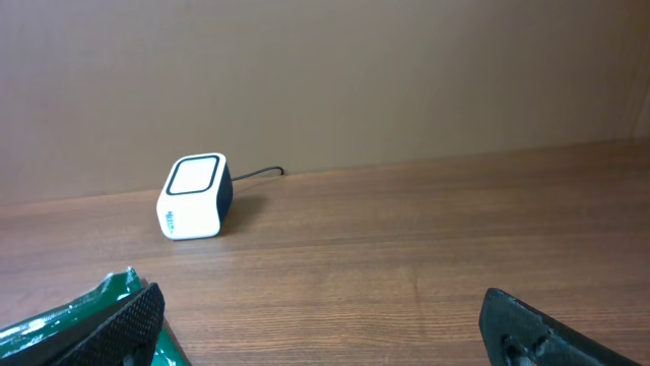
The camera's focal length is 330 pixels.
Looking down the gripper's axis, how far ahead of the tips is the teal packet? No need to be exact. Write numbers in words.
=> one hundred sixty-seven millimetres
In the eye-in-hand camera, how far vertically is the teal packet from the gripper's approach line? No need to be exact. Write numbers in words.
=> two hundred eight millimetres down
what sideways move puts the gripper in line with the teal packet? No need to be exact. Write numbers in words.
=> three hundred two millimetres to the left
